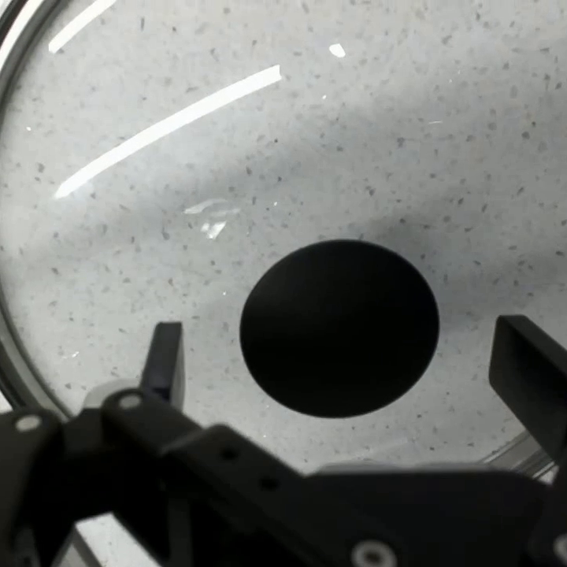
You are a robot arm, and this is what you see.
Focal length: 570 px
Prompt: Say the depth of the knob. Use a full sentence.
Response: The knob appears at a camera distance of 0.167 m.

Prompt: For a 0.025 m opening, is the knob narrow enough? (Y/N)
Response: N

